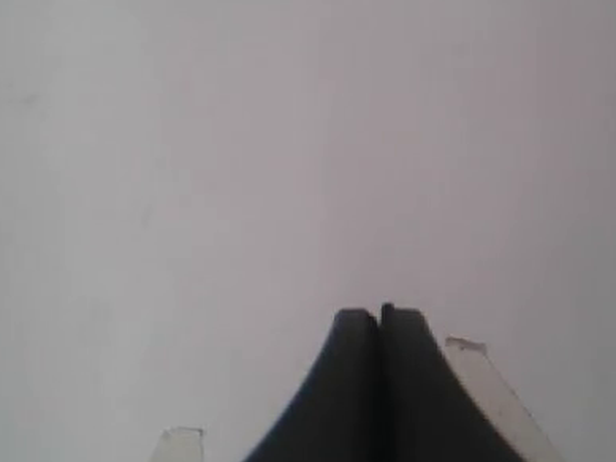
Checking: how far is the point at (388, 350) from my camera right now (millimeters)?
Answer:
101
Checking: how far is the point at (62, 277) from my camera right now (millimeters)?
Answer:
251
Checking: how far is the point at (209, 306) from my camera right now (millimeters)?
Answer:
250
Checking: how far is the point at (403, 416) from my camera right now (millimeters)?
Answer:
87
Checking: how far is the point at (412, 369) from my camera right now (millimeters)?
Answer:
96
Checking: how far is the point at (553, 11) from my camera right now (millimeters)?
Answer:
235
